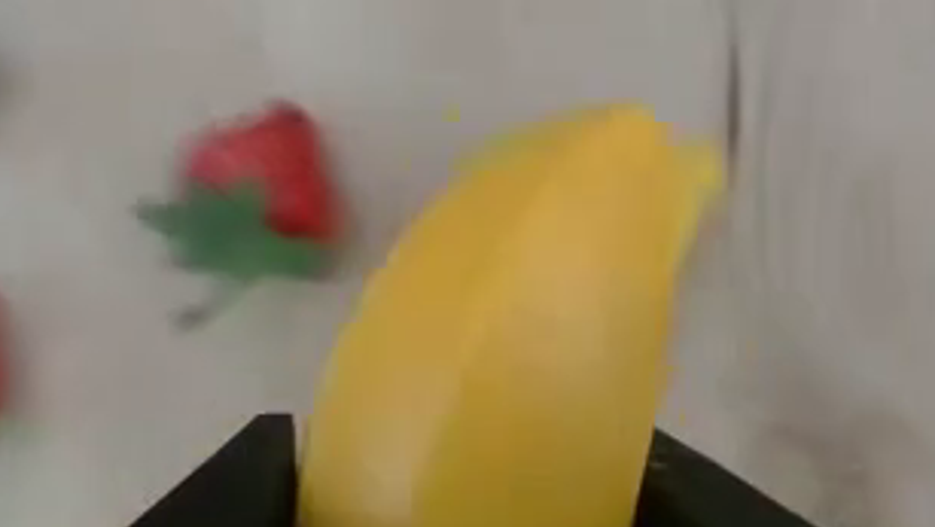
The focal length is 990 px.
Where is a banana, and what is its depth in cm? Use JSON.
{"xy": [479, 431], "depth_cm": 7.5}
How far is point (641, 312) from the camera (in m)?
0.080
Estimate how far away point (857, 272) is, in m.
0.203
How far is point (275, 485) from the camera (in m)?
0.086
